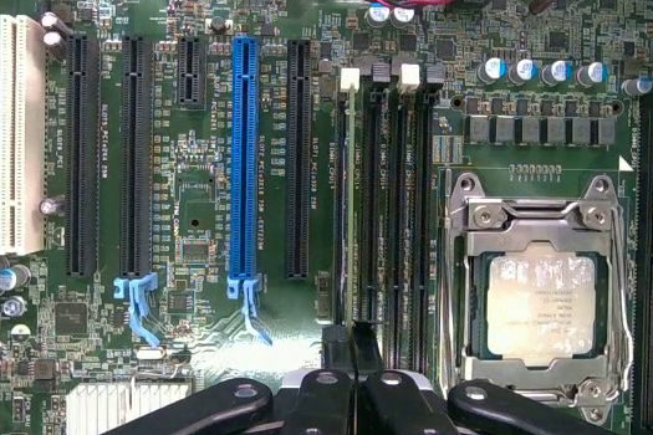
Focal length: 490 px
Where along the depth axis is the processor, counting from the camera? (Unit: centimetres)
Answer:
19.2cm
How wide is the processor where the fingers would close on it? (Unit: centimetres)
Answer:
4.4cm
